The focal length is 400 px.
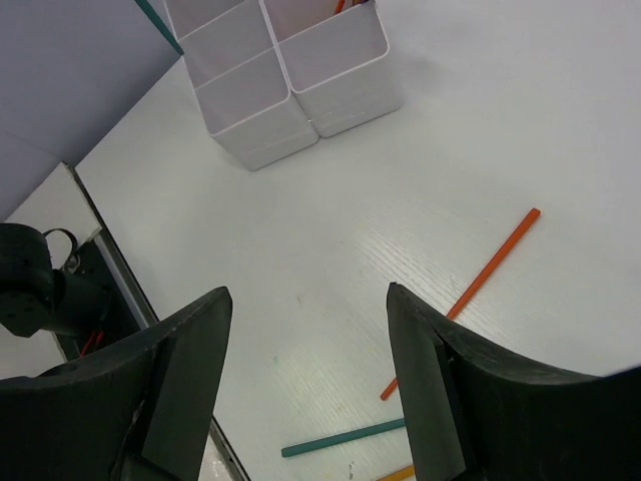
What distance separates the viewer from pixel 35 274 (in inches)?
13.48

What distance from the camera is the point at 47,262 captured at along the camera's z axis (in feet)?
1.194

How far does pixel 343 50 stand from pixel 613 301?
30.5 centimetres

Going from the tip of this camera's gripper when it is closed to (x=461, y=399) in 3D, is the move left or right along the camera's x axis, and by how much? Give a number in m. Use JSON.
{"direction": "right", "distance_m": 0.030}

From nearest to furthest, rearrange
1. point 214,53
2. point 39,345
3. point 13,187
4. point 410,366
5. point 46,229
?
point 410,366 < point 214,53 < point 39,345 < point 46,229 < point 13,187

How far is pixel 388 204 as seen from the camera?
1.177 feet

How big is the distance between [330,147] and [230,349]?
0.729 feet

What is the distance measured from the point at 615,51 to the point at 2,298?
0.555 m

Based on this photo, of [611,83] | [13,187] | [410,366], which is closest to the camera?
[410,366]

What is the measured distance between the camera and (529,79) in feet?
1.154

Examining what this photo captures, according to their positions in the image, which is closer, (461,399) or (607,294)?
(461,399)

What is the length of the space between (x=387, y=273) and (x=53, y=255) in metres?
0.450

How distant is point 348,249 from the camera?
357mm

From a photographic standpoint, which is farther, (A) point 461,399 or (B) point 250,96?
(B) point 250,96

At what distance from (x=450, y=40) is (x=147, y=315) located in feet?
1.401

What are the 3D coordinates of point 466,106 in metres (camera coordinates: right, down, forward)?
(0.134, -0.127, 0.366)

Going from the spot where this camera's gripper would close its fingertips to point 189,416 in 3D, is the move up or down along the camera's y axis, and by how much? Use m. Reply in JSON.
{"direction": "down", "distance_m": 0.026}

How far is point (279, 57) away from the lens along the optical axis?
14.03 inches

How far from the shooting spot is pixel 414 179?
1.175 ft

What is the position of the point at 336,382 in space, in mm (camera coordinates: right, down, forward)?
(11, 111, 316)

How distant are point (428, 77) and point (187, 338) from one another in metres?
0.378

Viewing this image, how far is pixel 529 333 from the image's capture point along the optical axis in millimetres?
276

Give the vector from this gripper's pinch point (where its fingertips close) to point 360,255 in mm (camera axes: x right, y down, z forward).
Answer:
(39, -9, 201)

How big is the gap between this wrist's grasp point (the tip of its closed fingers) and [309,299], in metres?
0.206

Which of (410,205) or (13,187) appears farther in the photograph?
(13,187)

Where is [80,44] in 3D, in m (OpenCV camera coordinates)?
(-0.329, -0.271, 0.533)

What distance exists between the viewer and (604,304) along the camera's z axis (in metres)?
0.265
